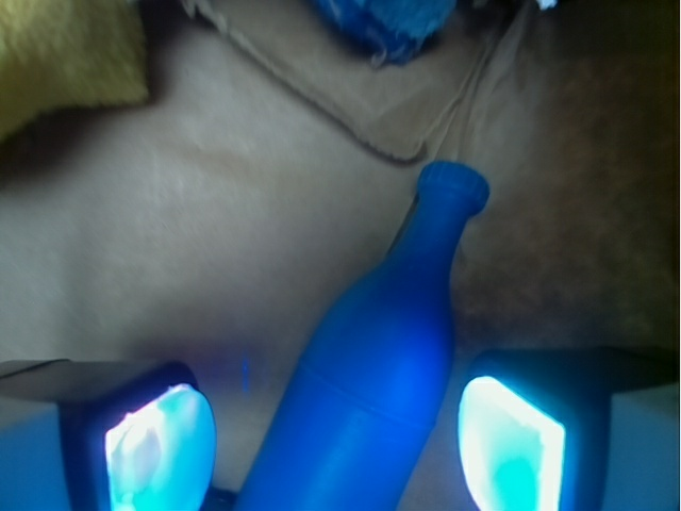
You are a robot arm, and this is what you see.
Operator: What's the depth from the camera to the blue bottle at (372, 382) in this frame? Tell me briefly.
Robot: About 6.2 centimetres from the camera.
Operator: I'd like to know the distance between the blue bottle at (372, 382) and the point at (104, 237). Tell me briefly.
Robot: Looks like 6.9 centimetres.
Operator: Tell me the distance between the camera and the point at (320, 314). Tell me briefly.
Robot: About 9.1 centimetres from the camera.
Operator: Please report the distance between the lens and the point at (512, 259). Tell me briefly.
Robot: 8.9 centimetres.
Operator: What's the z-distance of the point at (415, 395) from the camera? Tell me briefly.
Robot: Around 6.3 centimetres.
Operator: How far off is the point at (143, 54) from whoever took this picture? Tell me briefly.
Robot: Roughly 7.0 centimetres from the viewpoint.
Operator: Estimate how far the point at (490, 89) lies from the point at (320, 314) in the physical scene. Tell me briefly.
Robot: roughly 7.3 centimetres
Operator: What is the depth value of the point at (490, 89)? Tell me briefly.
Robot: Approximately 8.8 centimetres.
